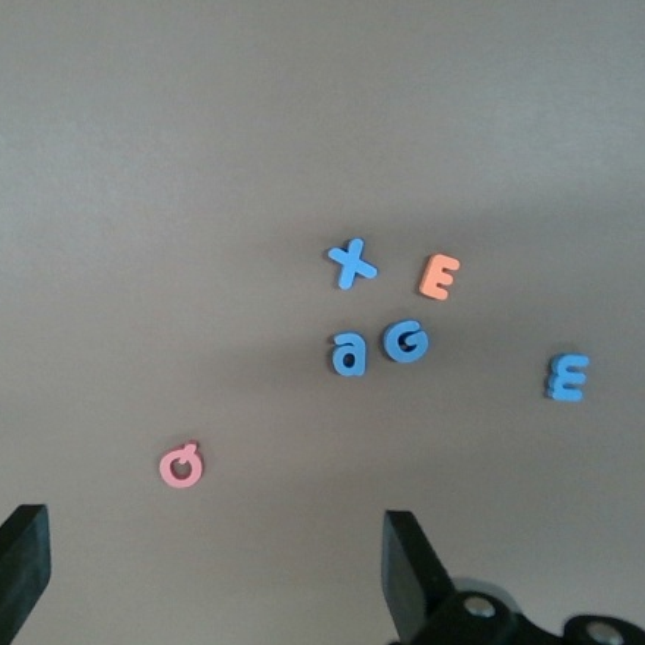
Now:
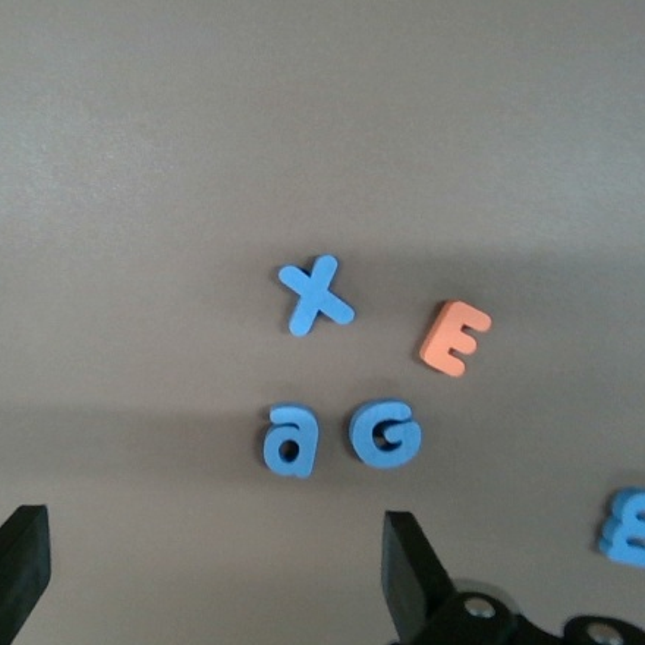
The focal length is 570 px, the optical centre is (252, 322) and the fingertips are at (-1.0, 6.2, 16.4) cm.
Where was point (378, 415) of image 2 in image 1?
[400, 330]
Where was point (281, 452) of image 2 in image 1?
[345, 362]
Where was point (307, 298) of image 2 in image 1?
[347, 266]
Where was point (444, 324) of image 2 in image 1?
[432, 269]
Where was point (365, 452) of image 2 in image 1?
[395, 354]
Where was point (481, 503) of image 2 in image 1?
[470, 376]
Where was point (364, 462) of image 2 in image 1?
[395, 360]
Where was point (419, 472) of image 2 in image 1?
[429, 362]
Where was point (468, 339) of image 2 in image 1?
[447, 276]
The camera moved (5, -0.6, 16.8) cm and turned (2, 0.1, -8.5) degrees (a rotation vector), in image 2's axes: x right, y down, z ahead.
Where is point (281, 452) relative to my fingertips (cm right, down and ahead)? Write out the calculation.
Same point in image 1: (345, 362)
Lens distortion: small
Corrected for the turn = (345, 362) rotated by (-2, -0.1, 8.5) degrees = (336, 395)
Parallax in y = 395 - 452 = -57 px
Pixels from centre = 395 - 322 = 73 px
Depth = (focal length × move down - pixels from centre × move ahead) / parallax = (570 × (-0.6) - 73 × 16.8) / (-57) = (-342 - 1226.4) / (-57) = -1568.4 / (-57) = 27.5 cm
Right of the camera = (x - centre x) × depth / focal length = (281 - 252) × 27.5 / 570 = 1.4 cm
Down from the camera = (y - centre y) × depth / focal length = (452 - 322) × 27.5 / 570 = 6.3 cm
Offset = (right, down, depth) - fingertips = (1.4, 6.3, 27.5) - (-1.0, 6.2, 16.4) = (2.4, 0.1, 11.1) cm
Between the fingers? no
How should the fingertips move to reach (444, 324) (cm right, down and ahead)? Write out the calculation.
Same point in image 1: (432, 269)
Lens distortion: small
Corrected for the turn = (432, 269) rotated by (-2, -0.1, 8.5) degrees = (435, 316)
Parallax in x = 435 - 444 = -9 px, too small to triangulate
Estimated depth ≈ 25.4 cm
Right of the camera = (x - centre x) × depth / focal length = (444 - 252) × 25.4 / 570 = 8.6 cm
Down from the camera = (y - centre y) × depth / focal length = (324 - 322) × 25.4 / 570 = 0.1 cm
Offset = (right, down, depth) - fingertips = (8.6, 0.1, 25.4) - (-1.0, 6.2, 16.4) = (9.6, -6.1, 9.0) cm
Between the fingers? no
